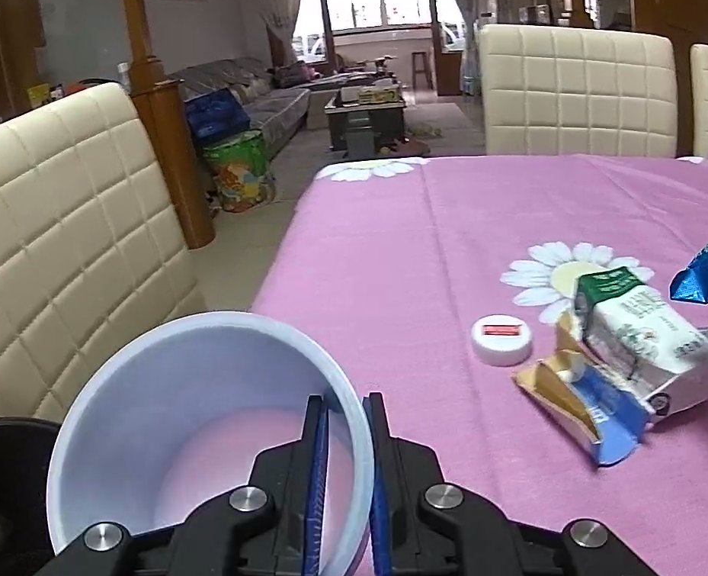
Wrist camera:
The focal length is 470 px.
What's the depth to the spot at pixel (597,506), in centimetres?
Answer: 18.3 centimetres.
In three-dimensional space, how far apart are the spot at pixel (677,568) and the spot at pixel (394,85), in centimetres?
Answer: 369.4 centimetres.
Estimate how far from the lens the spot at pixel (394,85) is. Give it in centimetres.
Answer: 341.5 centimetres.
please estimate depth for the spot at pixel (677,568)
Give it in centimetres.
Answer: 14.2 centimetres.
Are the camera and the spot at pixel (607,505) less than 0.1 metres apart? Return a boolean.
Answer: False
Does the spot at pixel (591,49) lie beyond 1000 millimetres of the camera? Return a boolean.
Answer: False
